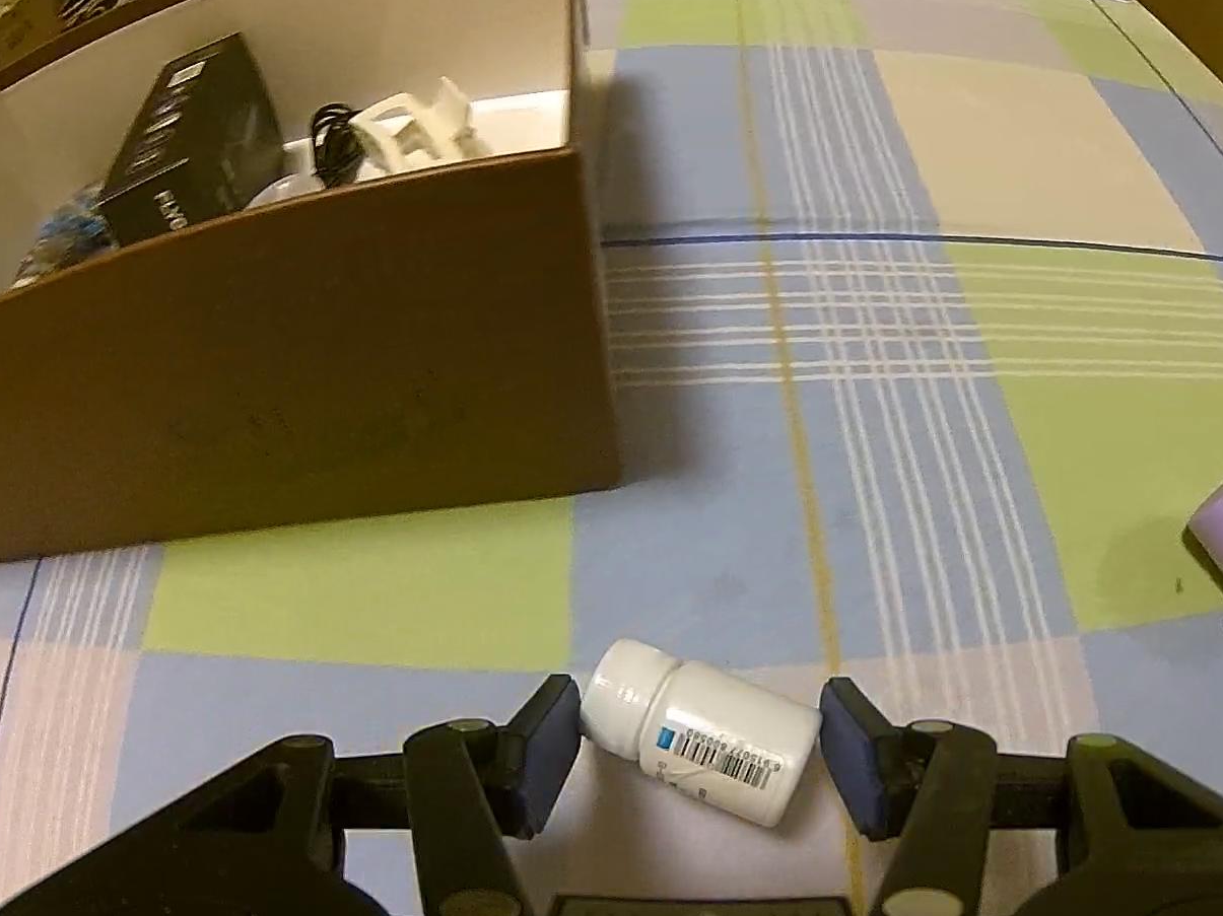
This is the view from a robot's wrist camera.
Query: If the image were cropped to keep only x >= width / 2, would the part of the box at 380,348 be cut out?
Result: yes
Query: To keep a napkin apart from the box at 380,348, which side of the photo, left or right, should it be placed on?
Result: right
